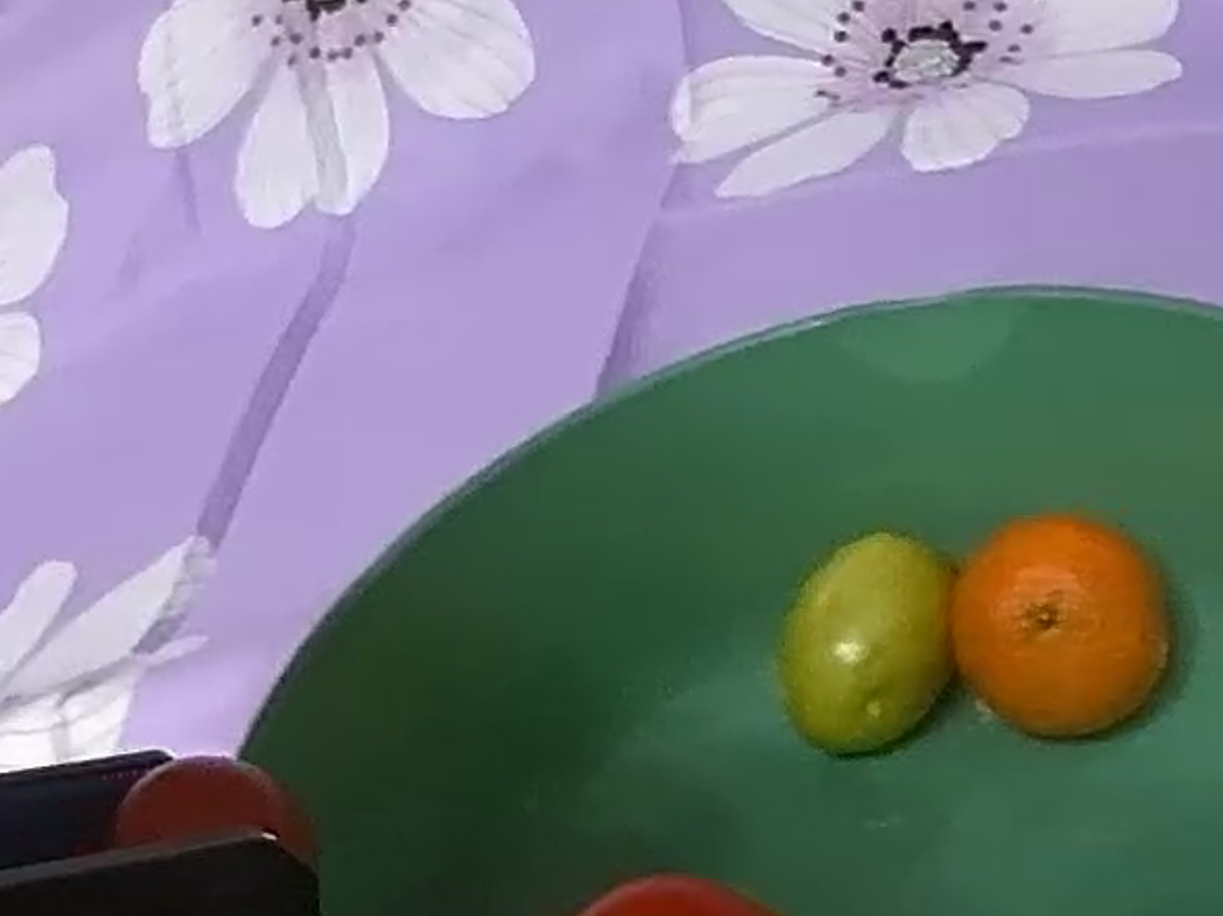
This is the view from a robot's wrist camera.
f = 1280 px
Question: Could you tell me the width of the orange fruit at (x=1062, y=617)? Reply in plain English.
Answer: My estimate is 42mm.

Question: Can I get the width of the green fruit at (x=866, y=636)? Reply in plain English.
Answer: It measures about 34mm.

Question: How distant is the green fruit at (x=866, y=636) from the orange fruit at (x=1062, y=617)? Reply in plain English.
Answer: They're about 40mm apart.

